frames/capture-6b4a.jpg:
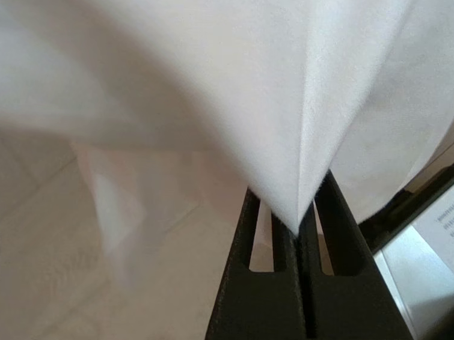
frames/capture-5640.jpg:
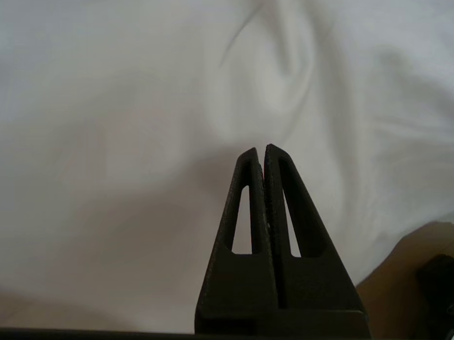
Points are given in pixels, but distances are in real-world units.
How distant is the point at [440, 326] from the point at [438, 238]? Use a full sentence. The distance of the point at [438, 238] from the point at [440, 326] is about 27.6 cm.
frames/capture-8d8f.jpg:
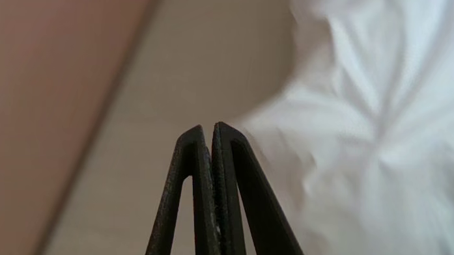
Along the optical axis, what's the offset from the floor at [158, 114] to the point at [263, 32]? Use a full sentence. The point at [263, 32] sits deeper in the scene than the floor at [158, 114], by 25.2 cm.
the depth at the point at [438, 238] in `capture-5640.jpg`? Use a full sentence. The picture puts the point at [438, 238] in `capture-5640.jpg` at a depth of 64.1 cm.
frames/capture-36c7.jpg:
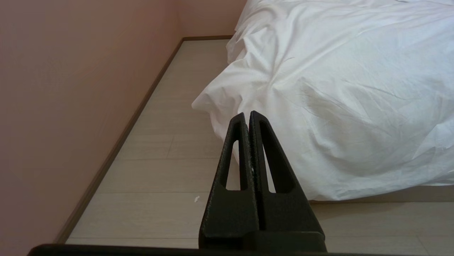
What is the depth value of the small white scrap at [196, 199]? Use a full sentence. The range from the camera to the small white scrap at [196, 199] is 91.8 cm.
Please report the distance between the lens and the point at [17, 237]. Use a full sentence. The picture puts the point at [17, 237] at a depth of 64.1 cm.
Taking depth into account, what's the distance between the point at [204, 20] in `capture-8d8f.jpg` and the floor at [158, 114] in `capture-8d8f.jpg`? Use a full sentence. The segment joining the point at [204, 20] in `capture-8d8f.jpg` and the floor at [158, 114] in `capture-8d8f.jpg` has a length of 52.1 cm.
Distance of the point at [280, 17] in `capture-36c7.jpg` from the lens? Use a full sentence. The z-distance from the camera to the point at [280, 17] in `capture-36c7.jpg` is 64.5 cm.
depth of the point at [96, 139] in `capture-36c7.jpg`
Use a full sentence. Measured from the camera, the point at [96, 139] in `capture-36c7.jpg` is 100.9 cm away.
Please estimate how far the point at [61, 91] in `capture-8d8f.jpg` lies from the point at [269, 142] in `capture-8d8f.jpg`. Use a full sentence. The actual distance between the point at [61, 91] in `capture-8d8f.jpg` and the point at [269, 142] in `capture-8d8f.jpg` is close to 71.3 cm.
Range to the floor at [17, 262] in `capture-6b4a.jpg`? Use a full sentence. The distance from the camera to the floor at [17, 262] in `capture-6b4a.jpg` is 63.0 cm.
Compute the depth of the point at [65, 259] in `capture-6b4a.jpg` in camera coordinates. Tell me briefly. The point at [65, 259] in `capture-6b4a.jpg` sits 62.4 cm from the camera.
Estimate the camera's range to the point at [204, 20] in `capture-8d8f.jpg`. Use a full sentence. The picture puts the point at [204, 20] in `capture-8d8f.jpg` at a depth of 169.1 cm.
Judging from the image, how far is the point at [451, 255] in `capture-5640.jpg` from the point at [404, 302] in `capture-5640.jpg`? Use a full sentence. A straight line from the point at [451, 255] in `capture-5640.jpg` to the point at [404, 302] in `capture-5640.jpg` would be 13.2 cm long.
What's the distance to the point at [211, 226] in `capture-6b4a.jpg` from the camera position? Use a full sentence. From the lens, the point at [211, 226] in `capture-6b4a.jpg` is about 64.2 cm away.
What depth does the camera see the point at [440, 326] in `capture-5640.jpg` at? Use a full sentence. From where the picture was taken, the point at [440, 326] in `capture-5640.jpg` is about 41.9 cm away.
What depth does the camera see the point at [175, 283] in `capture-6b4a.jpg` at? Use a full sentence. The camera's distance to the point at [175, 283] in `capture-6b4a.jpg` comes out to 64.2 cm.
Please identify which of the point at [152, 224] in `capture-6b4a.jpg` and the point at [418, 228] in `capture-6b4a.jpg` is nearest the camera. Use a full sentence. The point at [152, 224] in `capture-6b4a.jpg` and the point at [418, 228] in `capture-6b4a.jpg` differ in depth, and the closer of them is the point at [418, 228] in `capture-6b4a.jpg`.
